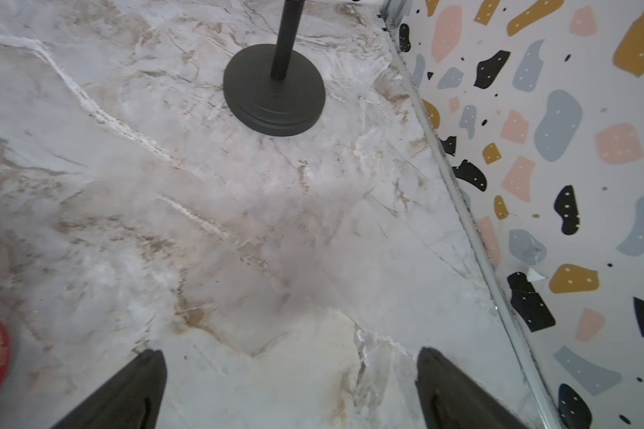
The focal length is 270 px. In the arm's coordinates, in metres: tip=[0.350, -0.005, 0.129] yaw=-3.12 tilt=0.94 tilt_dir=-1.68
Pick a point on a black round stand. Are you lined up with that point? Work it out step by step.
Black round stand: at (274, 90)
Going straight down, the gripper lands at: (264, 358)
Gap right in the picture ≈ -0.005 m (measured parallel to the ground, though from here the point appears right of the landing spot)
Gap up in the picture ≈ 0.230 m
Picture right, in the arm's axes = (cos(yaw), sin(yaw)) = (cos(-3.12), sin(-3.12)) = (-1.000, -0.022)
Picture up, in the arm's axes = (-sin(yaw), cos(yaw)) = (0.022, -1.000)
Move = gap right × picture right + gap up × picture up = -0.005 × (-1.000, -0.022) + 0.230 × (0.022, -1.000) = (0.010, -0.230) m
Goal = tip + move = (0.350, -0.005) + (0.010, -0.230) = (0.360, -0.235) m
Distance to move = √(0.010² + (-0.230)²) = 0.230 m
Lined up (within 0.02 m)? 0.230 ≥ 0.02, so no
